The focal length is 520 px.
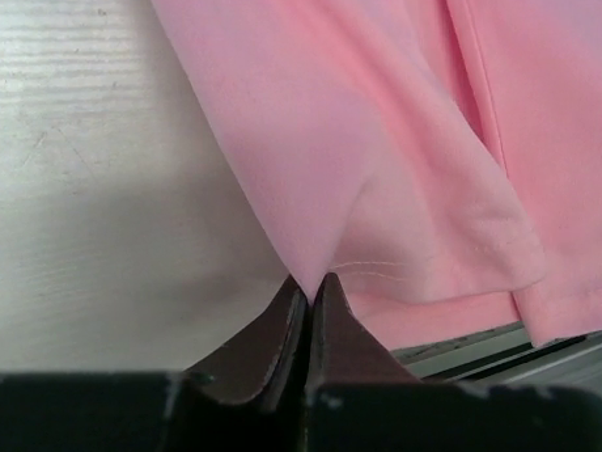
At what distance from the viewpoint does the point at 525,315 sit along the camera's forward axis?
205mm

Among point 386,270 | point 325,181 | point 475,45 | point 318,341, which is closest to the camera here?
point 318,341

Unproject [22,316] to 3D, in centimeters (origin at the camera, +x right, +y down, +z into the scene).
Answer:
(-9.9, 3.2, 19.0)

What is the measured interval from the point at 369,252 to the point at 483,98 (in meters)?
0.083

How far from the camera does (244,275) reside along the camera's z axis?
8.54 inches

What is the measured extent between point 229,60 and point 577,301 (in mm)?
164

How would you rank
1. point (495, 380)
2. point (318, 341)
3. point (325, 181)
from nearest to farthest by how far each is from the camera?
point (318, 341) → point (325, 181) → point (495, 380)

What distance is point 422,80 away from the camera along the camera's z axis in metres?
0.172

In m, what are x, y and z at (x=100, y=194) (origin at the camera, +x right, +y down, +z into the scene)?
(-0.073, -0.012, 0.193)

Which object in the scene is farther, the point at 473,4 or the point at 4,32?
the point at 473,4

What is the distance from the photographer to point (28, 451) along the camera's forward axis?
1.24 inches

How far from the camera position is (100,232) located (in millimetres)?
195

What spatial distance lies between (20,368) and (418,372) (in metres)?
0.177

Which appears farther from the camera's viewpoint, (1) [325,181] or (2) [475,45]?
(2) [475,45]

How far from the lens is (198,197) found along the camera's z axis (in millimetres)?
205

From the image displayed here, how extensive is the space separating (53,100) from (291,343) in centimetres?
13.9

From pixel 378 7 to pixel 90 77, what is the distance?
4.15 inches

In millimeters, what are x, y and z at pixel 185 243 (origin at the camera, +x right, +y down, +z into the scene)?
(-45, 7, 206)

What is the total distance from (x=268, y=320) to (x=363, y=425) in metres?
0.074

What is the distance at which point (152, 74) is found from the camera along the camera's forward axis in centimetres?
19.3

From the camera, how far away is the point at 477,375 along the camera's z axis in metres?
0.279

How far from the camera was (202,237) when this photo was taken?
0.684 feet

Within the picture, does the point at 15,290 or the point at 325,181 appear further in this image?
the point at 15,290
